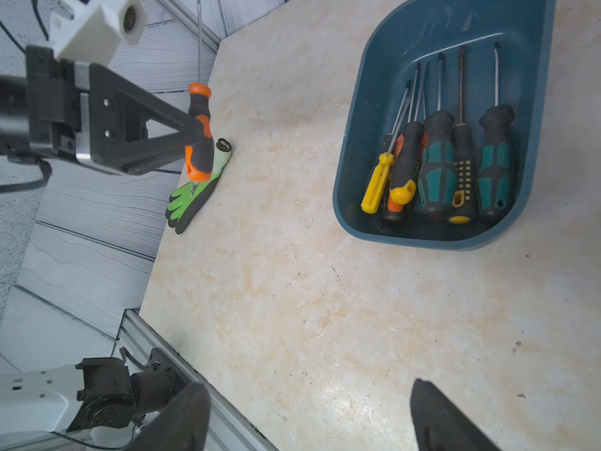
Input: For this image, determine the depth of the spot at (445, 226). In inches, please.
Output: 10.1 in
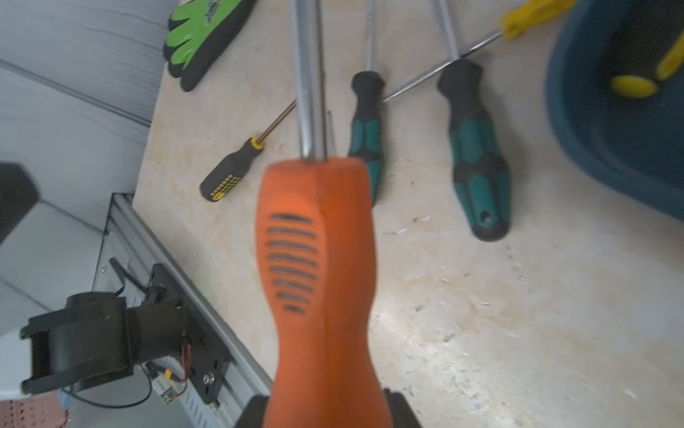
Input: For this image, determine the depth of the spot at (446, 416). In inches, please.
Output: 9.1 in
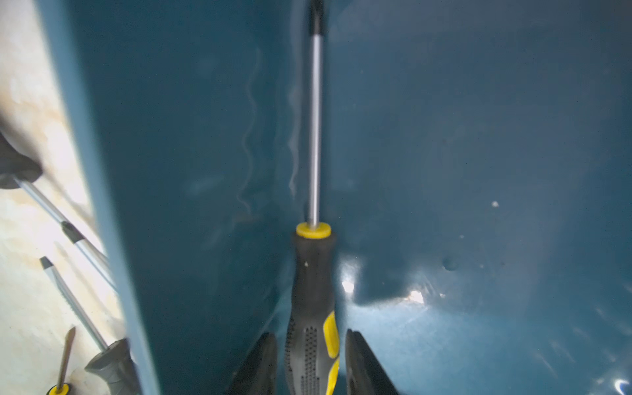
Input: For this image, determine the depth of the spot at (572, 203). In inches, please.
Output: 2.9 in
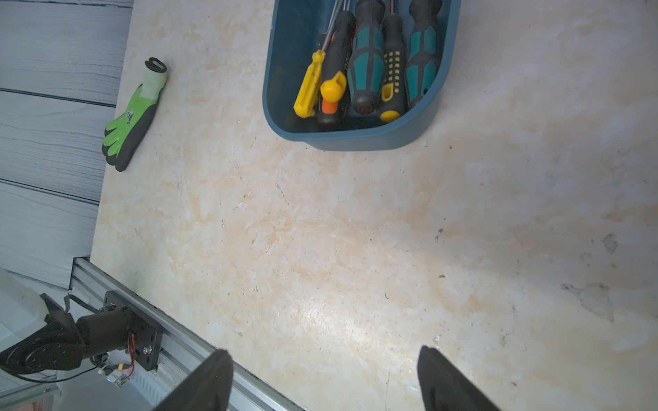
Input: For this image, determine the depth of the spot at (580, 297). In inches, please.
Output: 6.3 in
